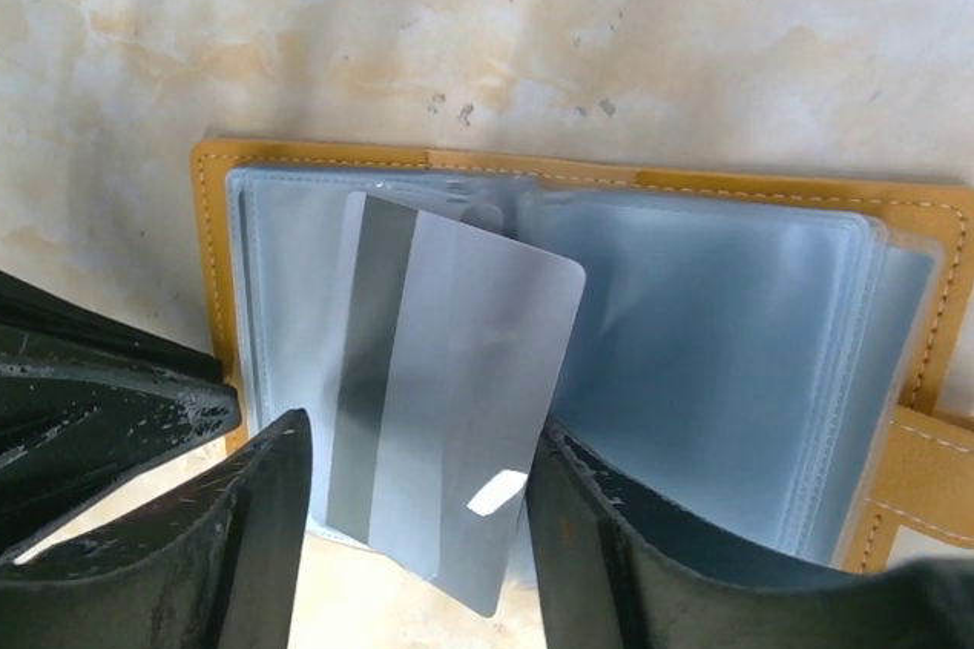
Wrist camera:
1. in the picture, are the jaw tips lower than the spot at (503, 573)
No.
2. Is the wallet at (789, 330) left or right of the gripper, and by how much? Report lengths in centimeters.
Right: 7 cm.
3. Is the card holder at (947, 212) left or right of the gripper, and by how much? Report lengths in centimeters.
Right: 9 cm.
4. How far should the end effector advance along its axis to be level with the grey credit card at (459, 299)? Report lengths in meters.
0.01 m.
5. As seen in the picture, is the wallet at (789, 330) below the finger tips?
No.
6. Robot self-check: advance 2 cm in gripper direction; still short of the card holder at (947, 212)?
No.
